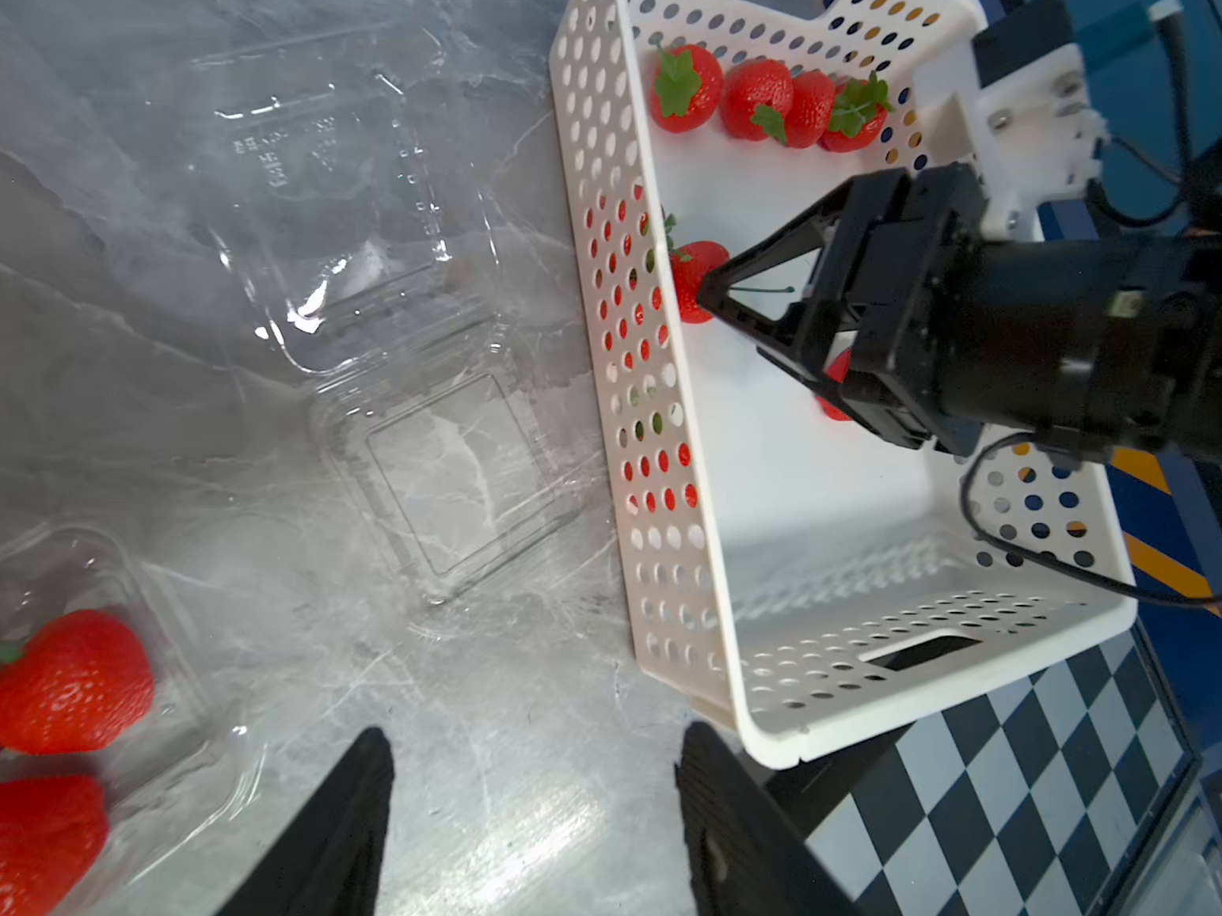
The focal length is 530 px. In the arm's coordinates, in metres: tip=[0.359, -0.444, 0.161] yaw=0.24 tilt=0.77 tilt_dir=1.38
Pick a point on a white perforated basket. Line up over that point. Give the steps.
White perforated basket: at (636, 396)
Spot straight below the gripper: (417, 652)
Gap right in the picture ≈ 0.085 m
Gap up in the picture ≈ 0.103 m
Picture right, in the arm's axes = (cos(yaw), sin(yaw)) = (cos(0.24), sin(0.24)) = (0.971, 0.238)
Picture up, in the arm's axes = (-sin(yaw), cos(yaw)) = (-0.238, 0.971)
Move = gap right × picture right + gap up × picture up = 0.085 × (0.971, 0.238) + 0.103 × (-0.238, 0.971) = (0.058, 0.120) m
New position = tip + move = (0.359, -0.444) + (0.058, 0.120) = (0.417, -0.324) m
Distance to move = √(0.058² + 0.120²) = 0.133 m
Lined up already (within 0.02 m)? 0.133 ≥ 0.02, so no
